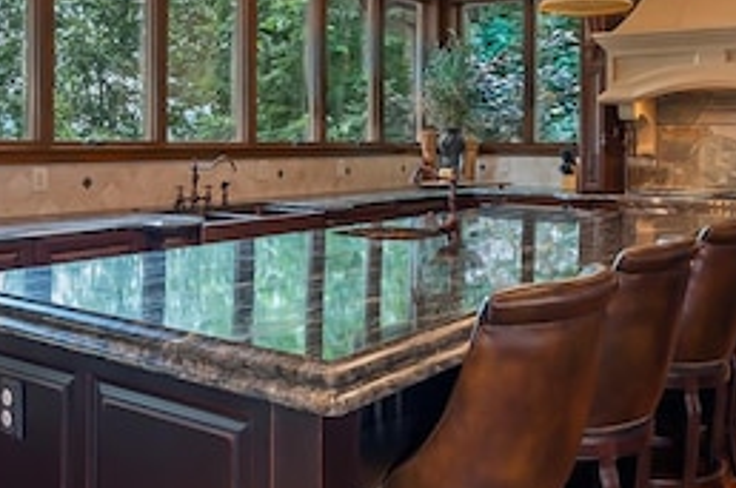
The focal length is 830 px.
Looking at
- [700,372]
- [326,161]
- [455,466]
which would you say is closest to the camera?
[455,466]

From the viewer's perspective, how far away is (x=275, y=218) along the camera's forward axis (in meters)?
4.55

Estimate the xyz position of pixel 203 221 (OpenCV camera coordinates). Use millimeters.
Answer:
(-810, -135, 4210)

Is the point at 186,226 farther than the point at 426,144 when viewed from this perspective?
No

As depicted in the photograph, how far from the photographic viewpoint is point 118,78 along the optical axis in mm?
4615

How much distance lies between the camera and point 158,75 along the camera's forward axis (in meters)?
4.76

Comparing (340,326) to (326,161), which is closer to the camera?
(340,326)

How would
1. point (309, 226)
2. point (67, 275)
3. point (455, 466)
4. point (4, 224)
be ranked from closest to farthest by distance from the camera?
point (455, 466) < point (67, 275) < point (4, 224) < point (309, 226)

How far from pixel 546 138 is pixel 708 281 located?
4419mm

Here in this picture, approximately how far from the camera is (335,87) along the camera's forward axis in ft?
20.2

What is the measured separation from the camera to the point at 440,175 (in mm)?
6506

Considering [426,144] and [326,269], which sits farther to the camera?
[426,144]

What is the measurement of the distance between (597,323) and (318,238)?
150cm

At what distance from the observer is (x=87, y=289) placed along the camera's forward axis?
195 centimetres

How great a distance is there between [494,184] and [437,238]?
3.92 metres

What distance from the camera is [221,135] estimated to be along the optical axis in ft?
17.2

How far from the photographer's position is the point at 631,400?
6.94ft

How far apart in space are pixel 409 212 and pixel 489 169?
154 cm

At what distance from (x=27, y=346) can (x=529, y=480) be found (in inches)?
41.8

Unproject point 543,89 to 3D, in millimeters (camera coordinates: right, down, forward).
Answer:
(1479, -1309, 6754)

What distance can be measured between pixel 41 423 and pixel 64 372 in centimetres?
14

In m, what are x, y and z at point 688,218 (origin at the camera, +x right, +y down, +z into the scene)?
(1.51, -0.13, 3.80)

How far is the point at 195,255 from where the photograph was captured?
2554mm
